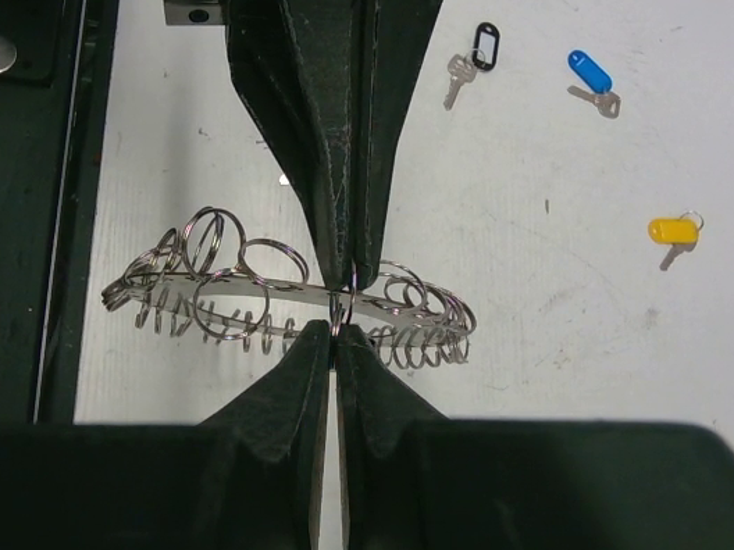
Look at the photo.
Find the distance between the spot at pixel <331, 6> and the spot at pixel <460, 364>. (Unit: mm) approx. 330 millimetres
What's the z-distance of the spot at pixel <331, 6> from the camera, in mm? approx. 116 millimetres
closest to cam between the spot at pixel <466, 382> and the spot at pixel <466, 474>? the spot at pixel <466, 474>
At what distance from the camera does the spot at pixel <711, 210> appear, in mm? approx. 511 millimetres
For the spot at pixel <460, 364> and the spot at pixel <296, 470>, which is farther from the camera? the spot at pixel <460, 364>
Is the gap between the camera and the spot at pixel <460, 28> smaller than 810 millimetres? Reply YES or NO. YES
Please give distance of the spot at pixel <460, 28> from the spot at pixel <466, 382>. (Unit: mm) approx. 299 millimetres
